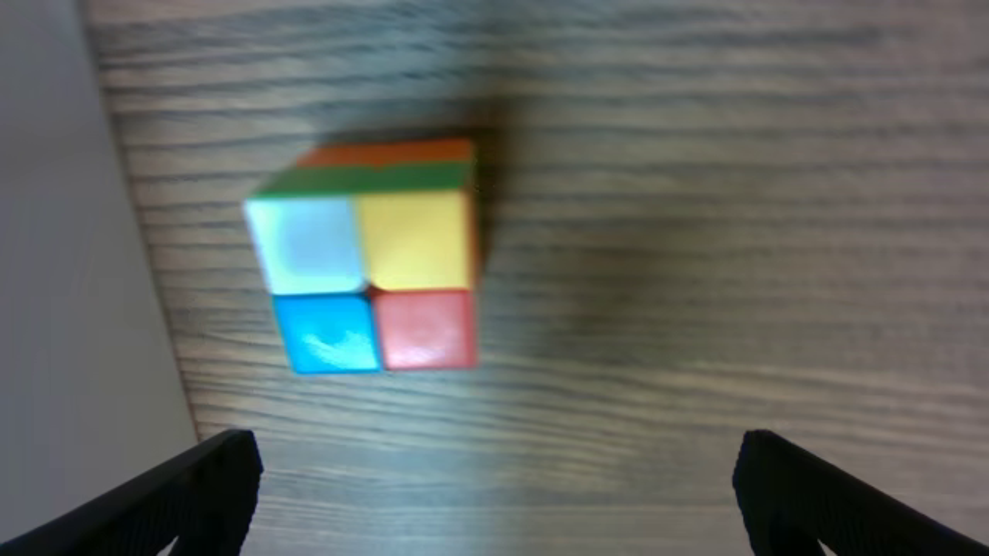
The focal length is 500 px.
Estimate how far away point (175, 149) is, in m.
0.154
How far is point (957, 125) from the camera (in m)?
0.151
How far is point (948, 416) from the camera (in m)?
0.202
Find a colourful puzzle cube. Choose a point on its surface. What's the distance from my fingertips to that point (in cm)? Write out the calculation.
Where the fingertips would meet: pixel (489, 460), depth ≈ 9.5 cm
Colourful puzzle cube: pixel (362, 224), depth ≈ 11.2 cm
Ahead = object depth - fingertip depth = 11.2 - 9.5 = 1.7 cm
Right of the fingertips ≈ -2.8 cm
Down from the fingertips ≈ -4.6 cm
Straight-line distance = √(ahead² + right² + down²) = √(1.7² + (-2.8)² + (-4.6)²) = 5.6 cm
